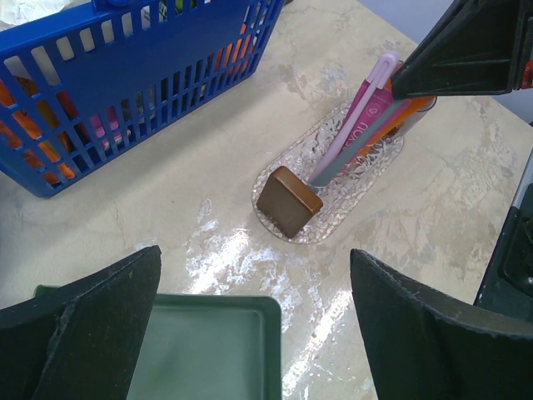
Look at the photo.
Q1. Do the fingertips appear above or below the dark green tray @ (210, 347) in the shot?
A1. above

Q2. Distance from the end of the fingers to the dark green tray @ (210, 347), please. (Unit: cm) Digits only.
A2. 21.0

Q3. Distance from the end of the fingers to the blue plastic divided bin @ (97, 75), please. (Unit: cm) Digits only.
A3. 21.1

